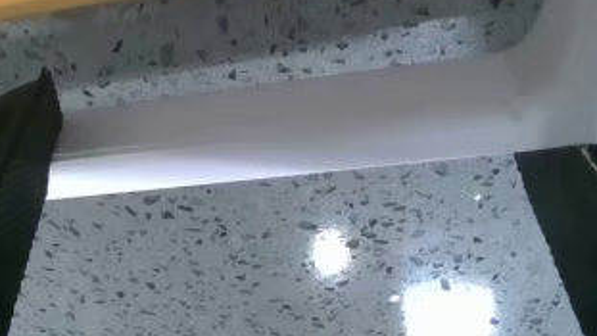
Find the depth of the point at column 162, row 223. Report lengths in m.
0.174
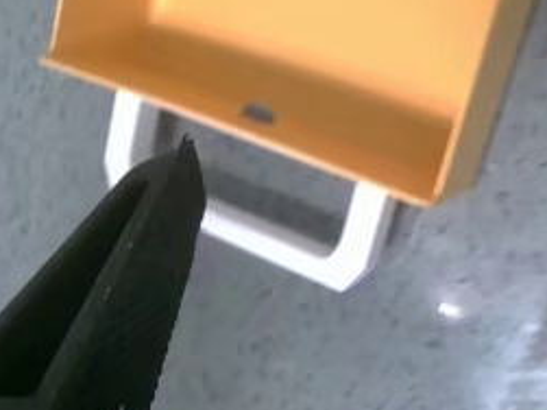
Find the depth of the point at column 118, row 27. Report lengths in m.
0.369
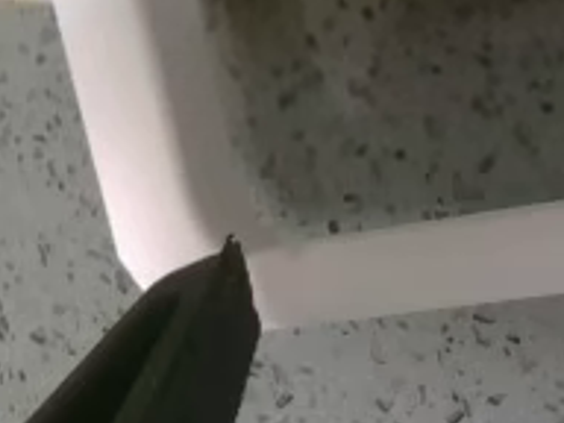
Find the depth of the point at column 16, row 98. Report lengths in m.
0.213
